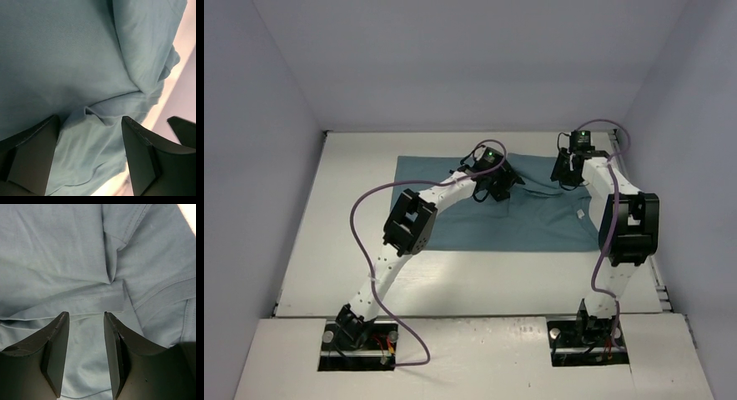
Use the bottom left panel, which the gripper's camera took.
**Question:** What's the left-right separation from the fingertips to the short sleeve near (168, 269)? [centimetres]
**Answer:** From here, 8.8 centimetres to the right.

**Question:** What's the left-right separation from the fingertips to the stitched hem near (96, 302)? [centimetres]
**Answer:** From here, 1.2 centimetres to the right.

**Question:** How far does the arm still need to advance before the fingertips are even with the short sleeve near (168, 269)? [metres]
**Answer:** The short sleeve near (168, 269) is 0.060 metres ahead.

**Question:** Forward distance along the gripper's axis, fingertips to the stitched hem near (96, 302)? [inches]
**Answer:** I'd say 1.8 inches.

